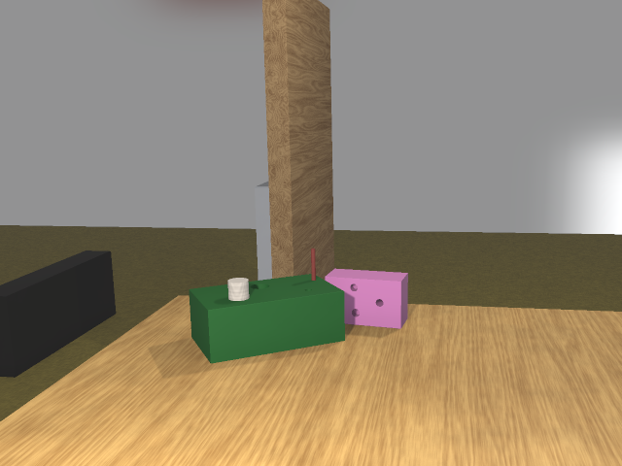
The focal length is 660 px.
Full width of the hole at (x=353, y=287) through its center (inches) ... 0.5 inches
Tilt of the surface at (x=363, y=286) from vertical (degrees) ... 0 deg
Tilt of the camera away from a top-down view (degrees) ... 79 deg
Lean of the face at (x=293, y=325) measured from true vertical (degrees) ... 0 deg
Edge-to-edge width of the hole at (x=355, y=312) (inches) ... 0.5 inches
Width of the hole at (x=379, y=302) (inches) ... 0.5 inches
